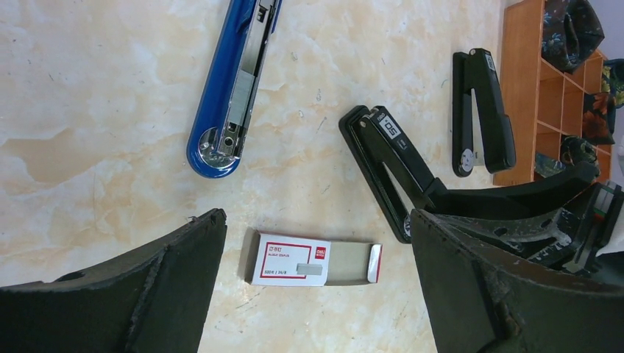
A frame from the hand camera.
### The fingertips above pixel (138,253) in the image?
Yes.

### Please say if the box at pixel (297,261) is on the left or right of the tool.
Left.

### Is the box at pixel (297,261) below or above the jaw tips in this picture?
Below.

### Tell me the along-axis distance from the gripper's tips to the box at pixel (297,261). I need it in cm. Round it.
About 3 cm.

